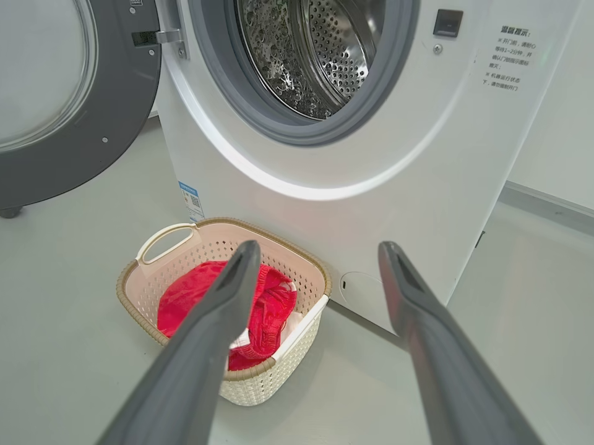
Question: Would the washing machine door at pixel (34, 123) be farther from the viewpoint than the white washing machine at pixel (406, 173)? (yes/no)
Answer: yes

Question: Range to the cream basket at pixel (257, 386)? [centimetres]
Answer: About 36 cm from the camera.

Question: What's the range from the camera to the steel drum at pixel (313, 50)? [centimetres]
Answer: Close to 70 cm.

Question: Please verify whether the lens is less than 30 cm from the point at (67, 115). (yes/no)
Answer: no

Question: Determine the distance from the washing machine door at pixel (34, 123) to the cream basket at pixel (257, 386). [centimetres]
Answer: ~42 cm

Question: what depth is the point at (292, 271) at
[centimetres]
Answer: I'd estimate 50 cm.

